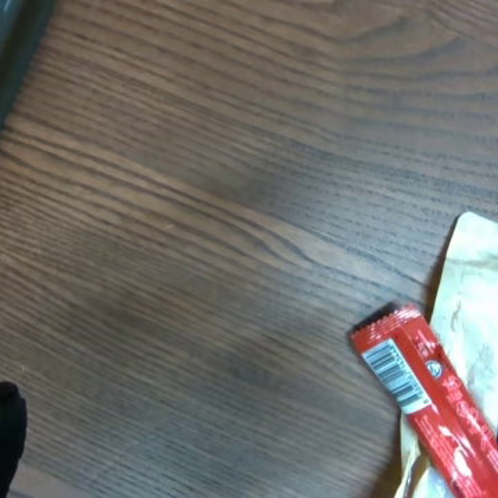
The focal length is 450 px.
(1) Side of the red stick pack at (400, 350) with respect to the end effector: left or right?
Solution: Going by the photo, right.
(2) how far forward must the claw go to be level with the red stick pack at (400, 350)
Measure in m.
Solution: 0.094 metres ahead.
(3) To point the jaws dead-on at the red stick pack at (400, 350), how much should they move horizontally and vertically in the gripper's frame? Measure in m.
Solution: You'd move 0.067 metres right and 0.059 metres down.
